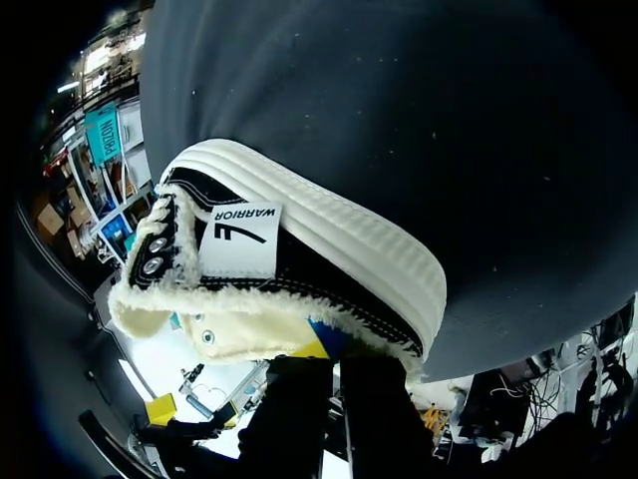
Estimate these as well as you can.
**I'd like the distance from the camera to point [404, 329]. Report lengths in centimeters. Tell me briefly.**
Approximately 7.0 cm.

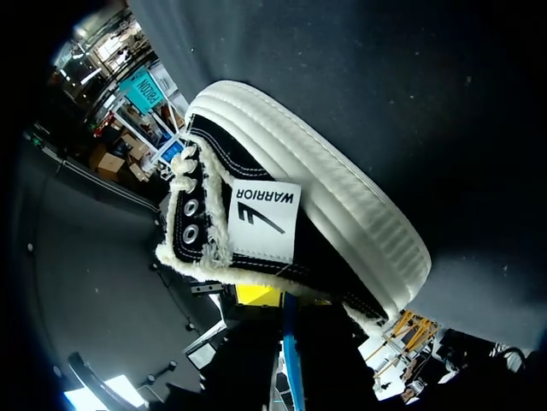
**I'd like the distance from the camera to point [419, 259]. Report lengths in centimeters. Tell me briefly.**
Approximately 6.9 cm.

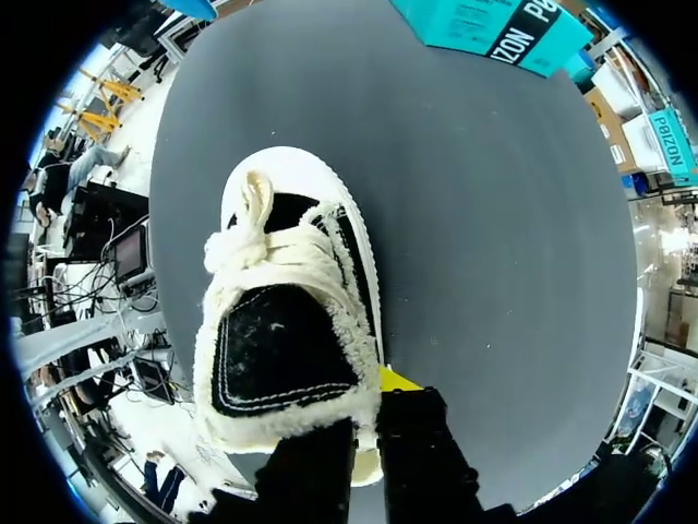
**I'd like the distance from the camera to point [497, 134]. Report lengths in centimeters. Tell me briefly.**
Approximately 16.8 cm.

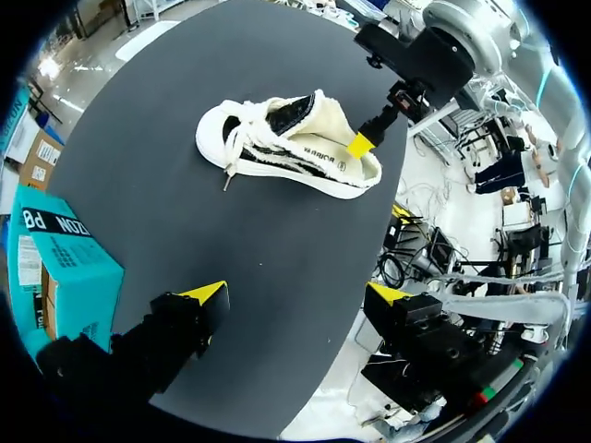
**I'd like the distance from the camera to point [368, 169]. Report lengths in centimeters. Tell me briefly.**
Approximately 26.9 cm.

